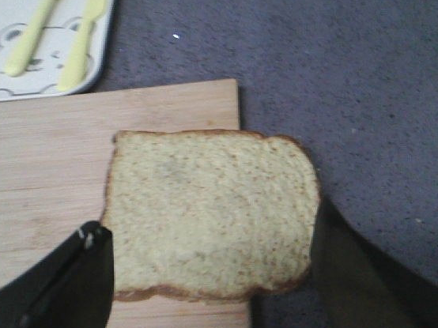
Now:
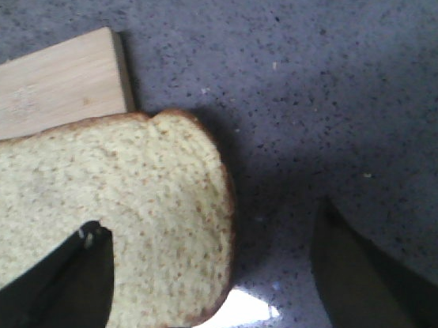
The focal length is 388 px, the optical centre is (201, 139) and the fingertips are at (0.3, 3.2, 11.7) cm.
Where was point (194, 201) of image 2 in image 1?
[291, 200]
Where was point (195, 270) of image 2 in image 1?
[286, 249]
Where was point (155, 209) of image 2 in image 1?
[260, 199]
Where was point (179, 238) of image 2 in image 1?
[277, 223]
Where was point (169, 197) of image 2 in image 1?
[273, 193]
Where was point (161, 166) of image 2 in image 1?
[269, 171]
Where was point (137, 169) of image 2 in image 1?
[251, 169]
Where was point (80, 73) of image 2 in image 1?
[208, 103]
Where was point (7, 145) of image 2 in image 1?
[152, 135]
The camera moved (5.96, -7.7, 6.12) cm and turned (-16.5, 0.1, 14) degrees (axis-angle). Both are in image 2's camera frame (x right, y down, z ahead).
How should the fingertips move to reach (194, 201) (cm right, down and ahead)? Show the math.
Same point in image 1: (291, 200)
Lens distortion: small
With the camera's turn undone = (291, 200) rotated by (16.5, -0.1, -14) degrees = (289, 65)
Disparity in y = 65 − 201 = -136 px
Pixels from centre = 65 − 139 = -74 px
Depth = (focal length × move down − pixels from centre × move ahead) ÷ disparity = (388 × (-7.7) − (-74) × 6.12) ÷ (-136) = (-2987.6 − (-452.88)) ÷ (-136) = -2534.72 ÷ (-136) = 18.6 cm
Right of the camera = (x − centre x) × depth ÷ focal length = (194 − 201) × 18.6 ÷ 388 = -0.3 cm
Down from the camera = (y − centre y) × depth ÷ focal length = (201 − 139) × 18.6 ÷ 388 = 3.0 cm
From the fingertips = (right, down, depth) − fingertips = (-0.3, 3.0, 18.6) − (0.3, 3.2, 11.7) = (-0.6, -0.2, 6.9) cm
Between the fingers? no
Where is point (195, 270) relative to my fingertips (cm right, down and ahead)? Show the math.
Same point in image 1: (286, 249)
Lens distortion: small
With the camera's turn undone = (286, 249) rotated by (16.5, -0.1, -14) degrees = (293, 113)
Disparity in y = 113 − 270 = -157 px
Pixels from centre = 113 − 139 = -26 px
Depth = (focal length × move down − pixels from centre × move ahead) ÷ disparity = (388 × (-7.7) − (-26) × 6.12) ÷ (-157) = (-2987.6 − (-159.12)) ÷ (-157) = -2828.48 ÷ (-157) = 18.0 cm
Right of the camera = (x − centre x) × depth ÷ focal length = (195 − 201) × 18.0 ÷ 388 = -0.3 cm
Down from the camera = (y − centre y) × depth ÷ focal length = (270 − 139) × 18.0 ÷ 388 = 6.1 cm
From the fingertips = (right, down, depth) − fingertips = (-0.3, 6.1, 18.0) − (0.3, 3.2, 11.7) = (-0.6, 2.9, 6.3) cm
Between the fingers? no
